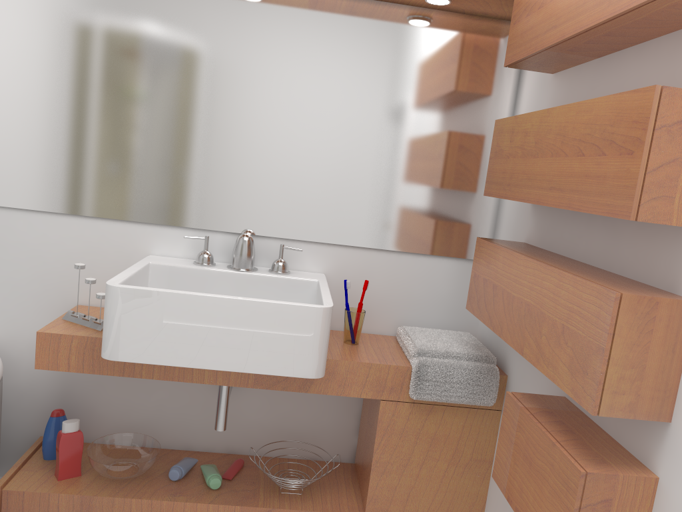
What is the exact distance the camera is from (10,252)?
215 centimetres

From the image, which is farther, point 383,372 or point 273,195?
point 273,195

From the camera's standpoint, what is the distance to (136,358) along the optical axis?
1.69 metres

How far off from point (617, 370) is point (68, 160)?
1875mm

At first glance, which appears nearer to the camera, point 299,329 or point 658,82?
point 658,82

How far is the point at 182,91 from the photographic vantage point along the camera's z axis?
2100 mm

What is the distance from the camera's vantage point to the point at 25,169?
2.10m

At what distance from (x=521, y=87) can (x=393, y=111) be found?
0.47 meters

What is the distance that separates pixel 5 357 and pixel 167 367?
2.50 ft

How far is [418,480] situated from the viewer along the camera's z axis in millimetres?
2019

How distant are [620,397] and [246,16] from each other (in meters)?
1.70

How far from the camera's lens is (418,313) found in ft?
7.55

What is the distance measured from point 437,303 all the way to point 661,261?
1111 mm

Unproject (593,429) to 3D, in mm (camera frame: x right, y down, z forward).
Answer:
(592, 406, 1386)

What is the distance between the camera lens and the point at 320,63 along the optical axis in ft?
6.96

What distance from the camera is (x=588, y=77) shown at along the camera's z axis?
1.65 metres

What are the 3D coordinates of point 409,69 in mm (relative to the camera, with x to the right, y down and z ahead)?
(251, -680, 2149)

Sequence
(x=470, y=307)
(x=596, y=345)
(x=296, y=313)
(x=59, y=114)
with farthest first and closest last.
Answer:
1. (x=59, y=114)
2. (x=470, y=307)
3. (x=296, y=313)
4. (x=596, y=345)

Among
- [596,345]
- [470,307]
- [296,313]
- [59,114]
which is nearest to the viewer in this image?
[596,345]

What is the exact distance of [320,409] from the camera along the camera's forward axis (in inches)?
91.8

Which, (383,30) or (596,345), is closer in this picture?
(596,345)

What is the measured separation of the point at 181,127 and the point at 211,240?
0.42 m

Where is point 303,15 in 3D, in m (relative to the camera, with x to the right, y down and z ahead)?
(-0.13, -0.85, 2.09)
